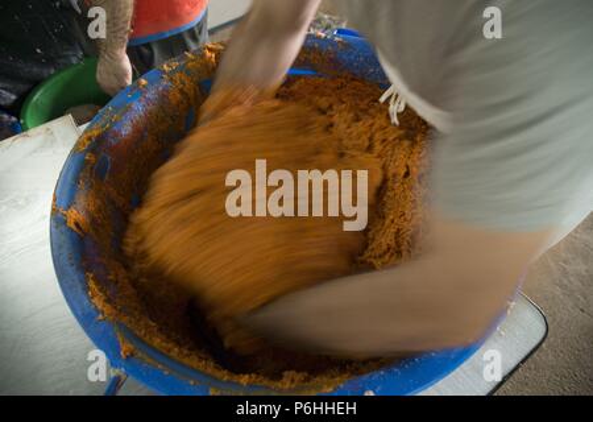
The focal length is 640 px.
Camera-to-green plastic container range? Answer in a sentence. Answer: I'd say 7 feet.
